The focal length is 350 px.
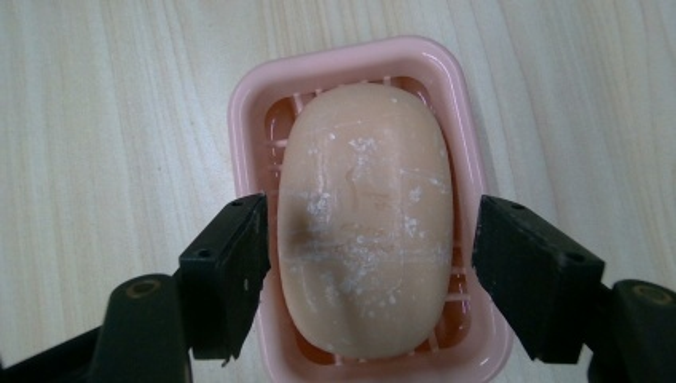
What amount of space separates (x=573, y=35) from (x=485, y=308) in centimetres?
12.3

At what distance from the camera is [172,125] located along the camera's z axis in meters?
0.161

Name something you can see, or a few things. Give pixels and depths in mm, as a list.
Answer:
- dish (247, 104): 123 mm

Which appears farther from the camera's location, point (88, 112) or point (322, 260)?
point (88, 112)

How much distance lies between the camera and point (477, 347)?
115mm

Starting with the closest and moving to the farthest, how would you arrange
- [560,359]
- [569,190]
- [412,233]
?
[560,359]
[412,233]
[569,190]

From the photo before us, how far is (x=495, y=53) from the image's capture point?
0.150 metres

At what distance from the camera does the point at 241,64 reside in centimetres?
16.0

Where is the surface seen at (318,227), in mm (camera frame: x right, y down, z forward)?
(-6, 11, 108)

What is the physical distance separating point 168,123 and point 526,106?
16.1 centimetres

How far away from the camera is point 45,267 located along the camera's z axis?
0.161 meters

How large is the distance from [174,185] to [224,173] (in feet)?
0.079

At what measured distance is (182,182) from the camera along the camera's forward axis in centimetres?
15.9

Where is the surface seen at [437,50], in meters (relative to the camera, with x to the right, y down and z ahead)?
(0.035, -0.048, 0.119)

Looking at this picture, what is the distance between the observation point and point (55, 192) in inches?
6.43

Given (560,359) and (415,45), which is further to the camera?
(415,45)

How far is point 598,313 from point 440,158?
0.060 metres

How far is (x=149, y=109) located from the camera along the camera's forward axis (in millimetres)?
162
